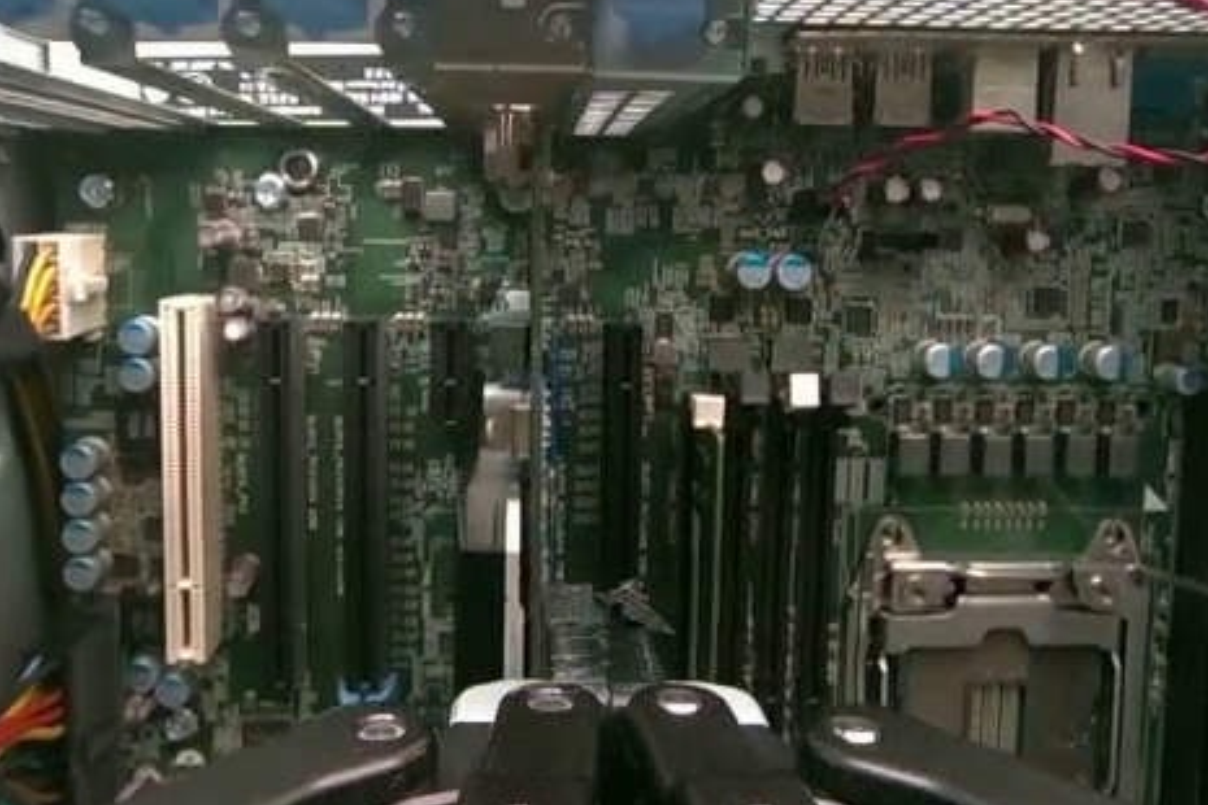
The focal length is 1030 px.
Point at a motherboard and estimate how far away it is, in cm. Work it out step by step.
Location: (733, 393)
Edge pixels: (65, 403), (1179, 430)
Size in the image = √((1179 - 65)² + (430 - 403)²) = 1114 px
Real size ≈ 27.3 cm
Distance from the camera = focal length × real size / size in the image = 1030 × 27.3 / 1114 = 25.2 cm
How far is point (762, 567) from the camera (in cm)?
24.9
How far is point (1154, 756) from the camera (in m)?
0.257
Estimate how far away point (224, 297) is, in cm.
23.6
